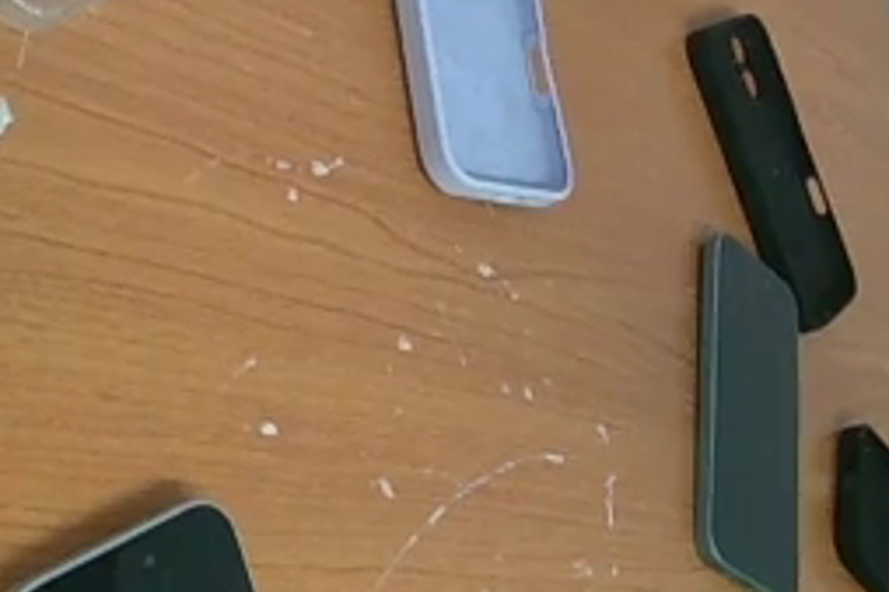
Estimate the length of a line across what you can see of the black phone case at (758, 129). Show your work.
True size ≈ 15.1 cm
Edges: (719, 22), (828, 321)
Size in the image = √((828 − 719)² + (321 − 22)²) = 318 px
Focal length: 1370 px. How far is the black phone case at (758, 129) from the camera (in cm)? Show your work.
Distance from the camera = focal length × true size ÷ size in the image = 1370 × 15.1 ÷ 318 = 65.1 cm
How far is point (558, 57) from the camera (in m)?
0.541
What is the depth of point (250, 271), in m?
0.377
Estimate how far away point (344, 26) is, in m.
0.439
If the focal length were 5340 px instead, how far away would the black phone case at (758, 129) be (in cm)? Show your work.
Distance from the camera = focal length × true size ÷ size in the image = 5340 × 15.1 ÷ 318 = 253.6 cm
